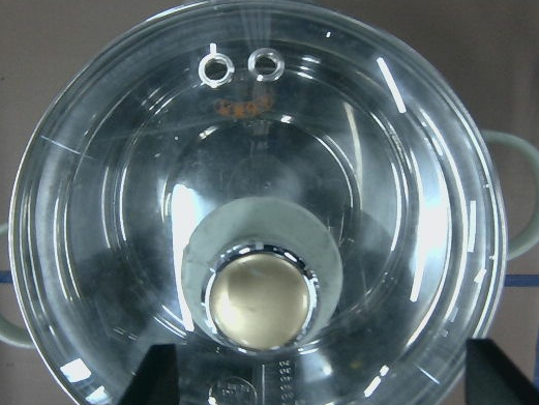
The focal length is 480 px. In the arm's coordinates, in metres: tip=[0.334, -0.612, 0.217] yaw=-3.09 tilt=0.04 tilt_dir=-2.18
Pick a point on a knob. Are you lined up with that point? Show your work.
Knob: at (261, 300)
Spot straight below the gripper: (312, 325)
Offset right in the image ~ -0.018 m
Offset up in the image ~ 0.011 m
Image right, in the arm's axes = (cos(yaw), sin(yaw)) = (cos(-3.09), sin(-3.09)) = (-0.999, -0.052)
Image up, in the arm's axes = (-sin(yaw), cos(yaw)) = (0.052, -0.999)
Move = offset right * image right + offset up * image up = -0.018 * (-0.999, -0.052) + 0.011 * (0.052, -0.999) = (0.019, -0.010) m
Target = tip + move = (0.334, -0.612) + (0.019, -0.010) = (0.353, -0.622) m
Distance to move = sqrt(0.019**2 + (-0.010)**2) = 0.021 m
Lined up (within 0.02 m)? 0.021 >= 0.02, so no
